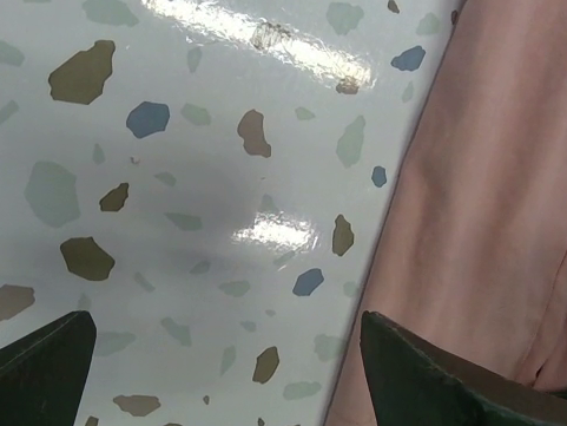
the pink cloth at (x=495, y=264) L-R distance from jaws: 0.140 meters to the right
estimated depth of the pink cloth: 0.244 meters
